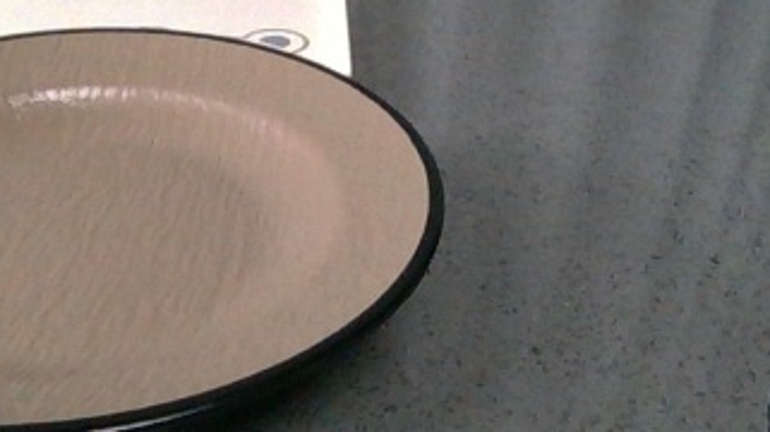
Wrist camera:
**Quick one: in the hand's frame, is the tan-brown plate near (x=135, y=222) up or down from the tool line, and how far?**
Shift 10.4 cm down.

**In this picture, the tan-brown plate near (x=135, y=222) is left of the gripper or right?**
Left, I think.

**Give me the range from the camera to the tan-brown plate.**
I'd estimate 32.1 cm.

